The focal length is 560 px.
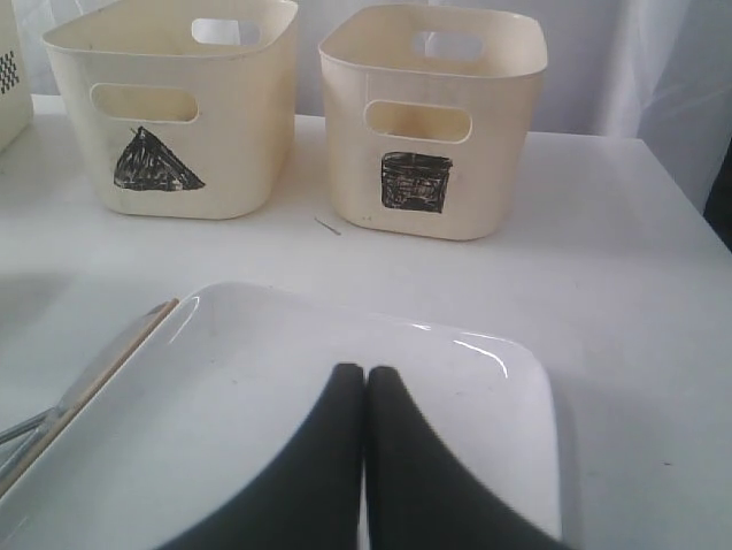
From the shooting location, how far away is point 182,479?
1.019 feet

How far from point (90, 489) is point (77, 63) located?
327 millimetres

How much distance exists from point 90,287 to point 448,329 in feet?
0.925

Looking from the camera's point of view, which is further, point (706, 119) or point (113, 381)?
point (706, 119)

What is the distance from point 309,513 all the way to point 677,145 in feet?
2.656

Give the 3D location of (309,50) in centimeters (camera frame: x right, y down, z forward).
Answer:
(-7.6, -30.4, 75.8)

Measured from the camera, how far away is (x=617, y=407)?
358mm

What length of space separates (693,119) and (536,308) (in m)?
0.455

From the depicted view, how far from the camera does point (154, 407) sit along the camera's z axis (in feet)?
1.136

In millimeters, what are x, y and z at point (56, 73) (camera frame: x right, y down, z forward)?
(-256, -167, 467)

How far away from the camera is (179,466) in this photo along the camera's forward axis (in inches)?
12.48

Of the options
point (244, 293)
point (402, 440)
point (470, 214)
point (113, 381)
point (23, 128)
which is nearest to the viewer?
point (402, 440)

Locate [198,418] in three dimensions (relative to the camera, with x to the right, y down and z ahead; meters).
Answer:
(-0.100, 0.085, 0.343)

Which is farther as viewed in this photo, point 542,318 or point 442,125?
point 442,125

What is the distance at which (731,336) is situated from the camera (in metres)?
0.414

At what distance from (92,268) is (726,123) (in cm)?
75.0

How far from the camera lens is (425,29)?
2.076ft

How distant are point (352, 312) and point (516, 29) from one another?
14.49 inches

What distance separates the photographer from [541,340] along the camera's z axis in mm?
410

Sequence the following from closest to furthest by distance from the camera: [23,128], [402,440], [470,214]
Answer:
1. [402,440]
2. [470,214]
3. [23,128]

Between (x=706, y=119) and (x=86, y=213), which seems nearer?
(x=86, y=213)

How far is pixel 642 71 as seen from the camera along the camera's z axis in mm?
696

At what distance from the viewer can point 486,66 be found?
0.627 meters
